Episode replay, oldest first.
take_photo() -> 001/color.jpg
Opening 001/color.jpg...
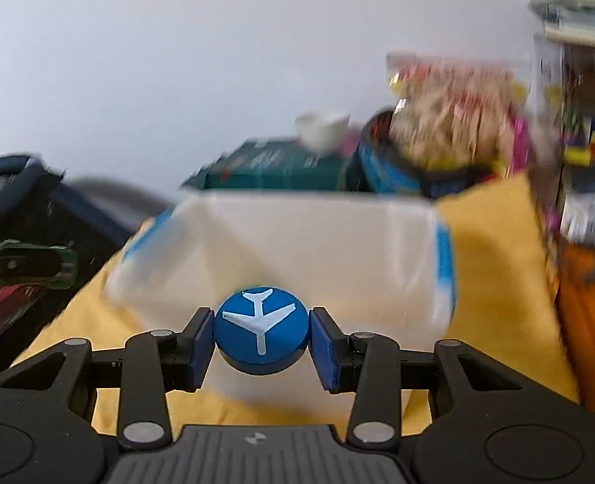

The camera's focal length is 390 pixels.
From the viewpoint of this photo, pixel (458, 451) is 0.053 metres away.
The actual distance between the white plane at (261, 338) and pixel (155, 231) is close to 0.282 metres.
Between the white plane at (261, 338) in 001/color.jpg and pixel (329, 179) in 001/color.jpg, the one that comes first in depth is the white plane at (261, 338) in 001/color.jpg.
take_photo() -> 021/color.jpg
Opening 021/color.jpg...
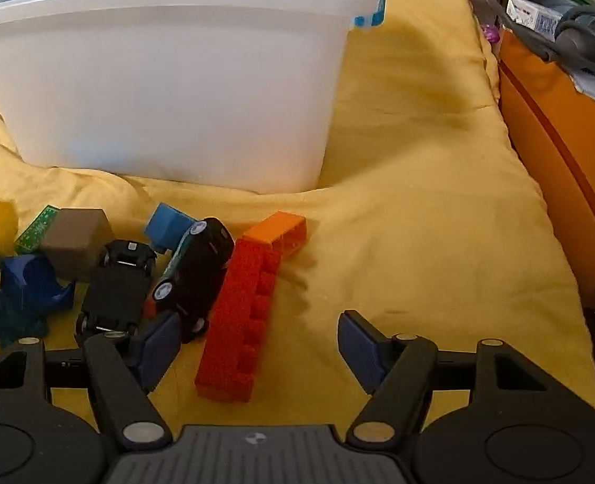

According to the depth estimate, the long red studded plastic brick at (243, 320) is 0.167 metres from the camera.
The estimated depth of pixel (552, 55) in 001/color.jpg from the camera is 0.434 metres.
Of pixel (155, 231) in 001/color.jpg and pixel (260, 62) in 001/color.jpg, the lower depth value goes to pixel (155, 231) in 001/color.jpg.
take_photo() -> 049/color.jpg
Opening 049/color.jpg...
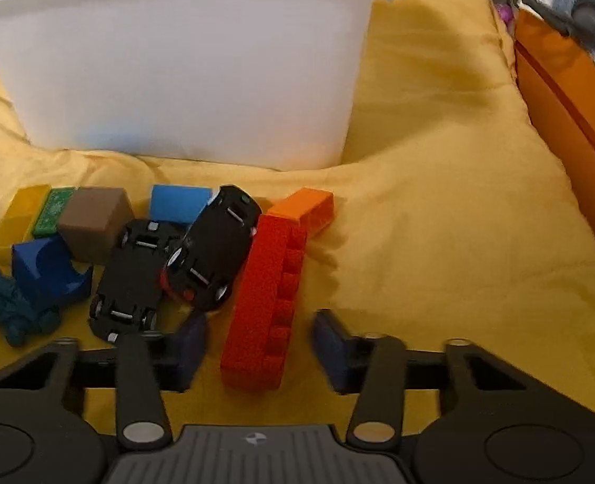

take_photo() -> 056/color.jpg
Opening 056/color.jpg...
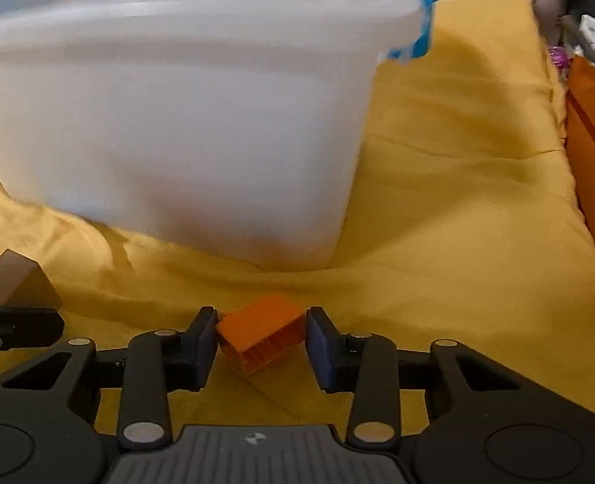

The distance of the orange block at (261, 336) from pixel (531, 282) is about 0.154 metres.
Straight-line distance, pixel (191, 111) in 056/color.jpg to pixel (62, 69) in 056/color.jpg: 0.060 metres.
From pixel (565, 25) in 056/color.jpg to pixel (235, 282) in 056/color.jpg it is 0.598 metres.
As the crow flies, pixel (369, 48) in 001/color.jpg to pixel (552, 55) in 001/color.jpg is 0.362 metres.
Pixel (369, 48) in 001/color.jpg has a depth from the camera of 0.689 metres.
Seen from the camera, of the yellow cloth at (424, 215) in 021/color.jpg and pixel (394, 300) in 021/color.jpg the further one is the yellow cloth at (424, 215) in 021/color.jpg.
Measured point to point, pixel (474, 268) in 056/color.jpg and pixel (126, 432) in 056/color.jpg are 0.191 metres apart.
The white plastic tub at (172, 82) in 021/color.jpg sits 0.193 metres from the camera.
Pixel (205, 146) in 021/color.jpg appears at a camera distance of 0.229 metres.
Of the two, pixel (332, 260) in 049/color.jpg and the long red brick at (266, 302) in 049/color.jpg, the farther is pixel (332, 260) in 049/color.jpg.
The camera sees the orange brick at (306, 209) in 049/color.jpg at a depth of 0.190 metres.
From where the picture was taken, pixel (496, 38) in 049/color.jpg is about 0.344 metres away.
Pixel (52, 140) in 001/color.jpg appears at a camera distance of 1.053 metres.
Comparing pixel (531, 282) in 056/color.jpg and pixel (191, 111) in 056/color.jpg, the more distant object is pixel (531, 282) in 056/color.jpg.
